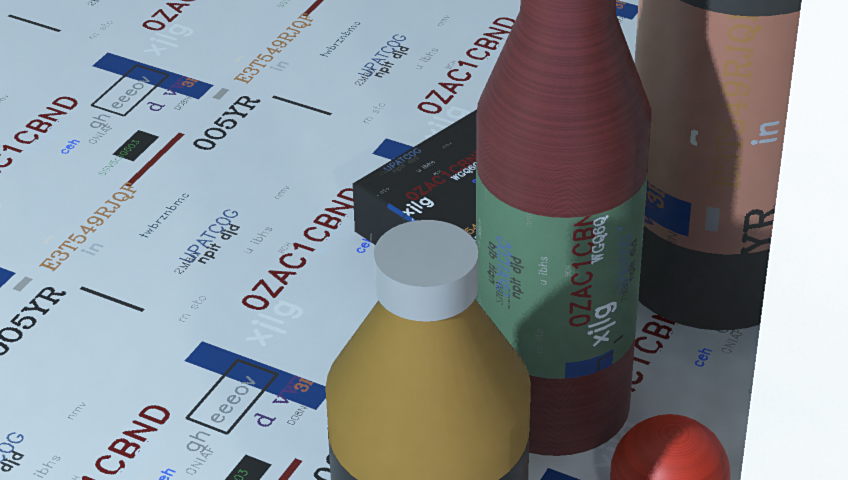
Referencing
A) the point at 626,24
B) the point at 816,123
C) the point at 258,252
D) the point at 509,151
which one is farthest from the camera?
the point at 626,24

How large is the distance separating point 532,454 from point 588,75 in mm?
167

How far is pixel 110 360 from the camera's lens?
31.08 inches

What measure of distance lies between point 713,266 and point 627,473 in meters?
0.118

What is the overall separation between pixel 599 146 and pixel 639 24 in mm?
104

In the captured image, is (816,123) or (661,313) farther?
(661,313)

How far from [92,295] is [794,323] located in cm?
40.3

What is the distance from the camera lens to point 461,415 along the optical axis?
0.577 m

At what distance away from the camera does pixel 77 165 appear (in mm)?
889

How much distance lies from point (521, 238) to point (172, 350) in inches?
7.07

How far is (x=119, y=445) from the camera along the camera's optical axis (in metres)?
0.753

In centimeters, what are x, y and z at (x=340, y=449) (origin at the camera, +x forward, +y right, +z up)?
(59.6, -2.5, -6.3)

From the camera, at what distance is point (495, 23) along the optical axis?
38.33 inches

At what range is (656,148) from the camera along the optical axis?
2.491ft

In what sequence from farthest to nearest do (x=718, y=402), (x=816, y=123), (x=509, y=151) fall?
(x=718, y=402) > (x=509, y=151) > (x=816, y=123)

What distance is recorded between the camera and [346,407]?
1.927ft

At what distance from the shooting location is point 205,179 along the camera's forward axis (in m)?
0.880

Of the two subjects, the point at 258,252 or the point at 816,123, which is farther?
the point at 258,252

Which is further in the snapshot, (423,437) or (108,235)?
(108,235)

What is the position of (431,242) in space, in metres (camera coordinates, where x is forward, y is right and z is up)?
(0.572, 0.002, -0.001)

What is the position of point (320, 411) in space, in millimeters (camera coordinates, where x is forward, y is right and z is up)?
(766, -40, -66)

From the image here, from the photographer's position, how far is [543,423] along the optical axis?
0.735 meters

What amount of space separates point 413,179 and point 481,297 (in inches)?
4.85
